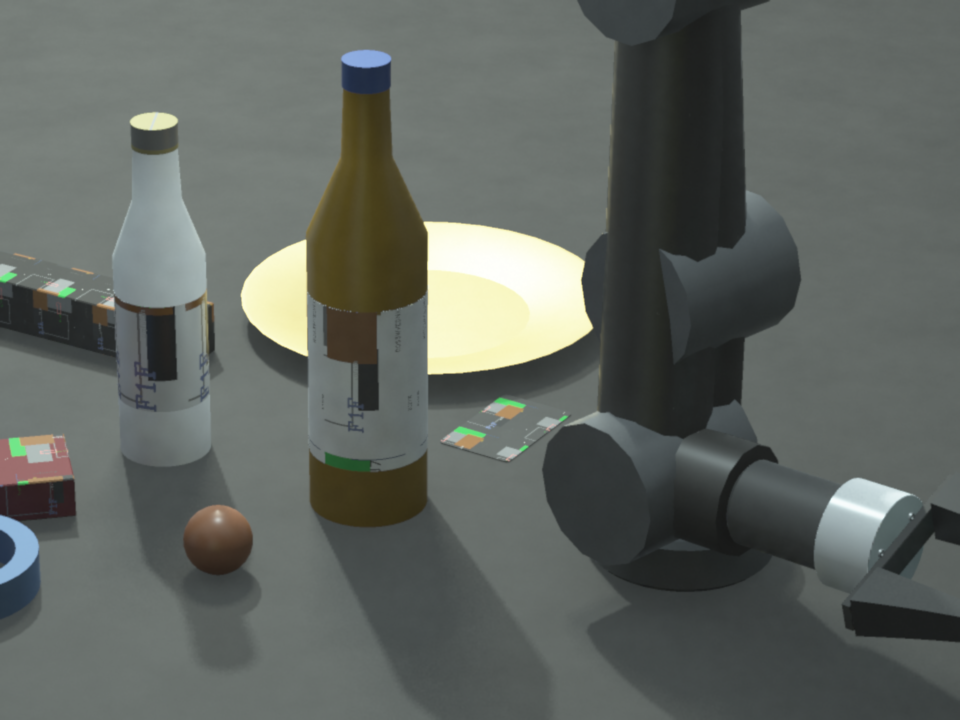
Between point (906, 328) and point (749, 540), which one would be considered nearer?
point (749, 540)

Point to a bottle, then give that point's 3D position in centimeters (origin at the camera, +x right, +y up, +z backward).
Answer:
(160, 309), at (-20.5, 3.2, -200.2)

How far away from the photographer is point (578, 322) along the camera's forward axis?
2.224 meters

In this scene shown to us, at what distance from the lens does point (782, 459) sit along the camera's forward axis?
2.070 m

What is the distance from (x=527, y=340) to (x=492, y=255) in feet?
0.478

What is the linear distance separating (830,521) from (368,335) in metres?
0.319

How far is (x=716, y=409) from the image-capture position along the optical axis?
1.882m

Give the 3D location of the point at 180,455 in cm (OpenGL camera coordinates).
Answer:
(-19.7, -6.3, -205.1)

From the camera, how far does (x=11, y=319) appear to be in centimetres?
223.4

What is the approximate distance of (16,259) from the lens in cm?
225.8

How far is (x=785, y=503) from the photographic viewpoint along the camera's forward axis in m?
1.812

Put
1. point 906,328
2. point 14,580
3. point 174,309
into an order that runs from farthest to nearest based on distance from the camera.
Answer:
point 906,328
point 174,309
point 14,580

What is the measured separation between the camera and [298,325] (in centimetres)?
222.7

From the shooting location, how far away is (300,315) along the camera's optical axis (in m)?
2.247

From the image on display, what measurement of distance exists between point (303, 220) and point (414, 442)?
491mm

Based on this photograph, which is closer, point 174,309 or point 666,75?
point 666,75

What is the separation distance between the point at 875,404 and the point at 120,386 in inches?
20.35

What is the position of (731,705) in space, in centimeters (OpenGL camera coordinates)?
(14.4, -19.8, -179.3)
